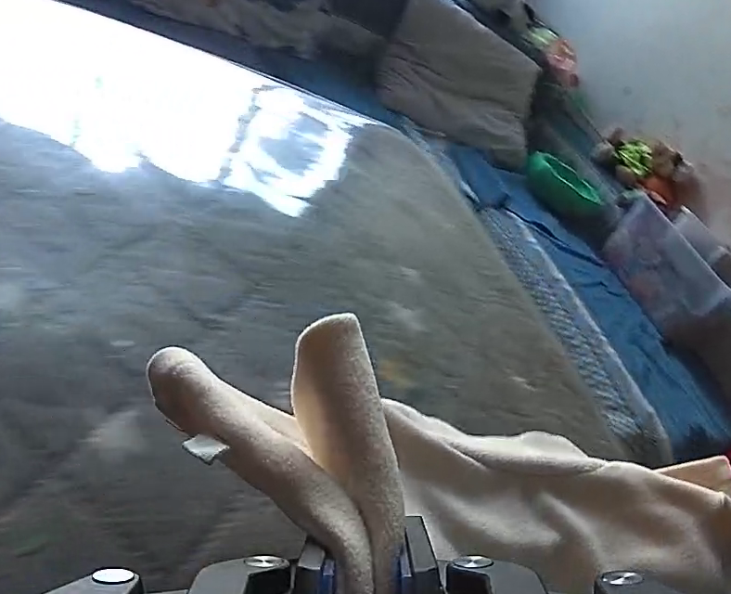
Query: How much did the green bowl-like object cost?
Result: Can't tell from the photo.
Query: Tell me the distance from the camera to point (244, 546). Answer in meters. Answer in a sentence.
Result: I'd say 0.220 metres.
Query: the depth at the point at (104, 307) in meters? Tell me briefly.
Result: 0.262 metres, roughly.
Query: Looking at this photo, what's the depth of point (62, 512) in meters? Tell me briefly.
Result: 0.188 metres from the camera.
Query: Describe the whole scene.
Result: At the bottom, a dark gripper pinches soft cream cloth over a glossy grey surface that reflects bright light. Beyond the surface are blue fabric, a large greyish cushion, a green bowl-like object and some stuffed toys near a pale wall. The view is tilted and somewhat blurry.
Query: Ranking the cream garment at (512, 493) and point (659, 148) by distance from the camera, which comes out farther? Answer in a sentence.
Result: Point (659, 148), it's more distant.
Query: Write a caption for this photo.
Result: A gripper holds a piece of cream fabric above a shiny grey surface.
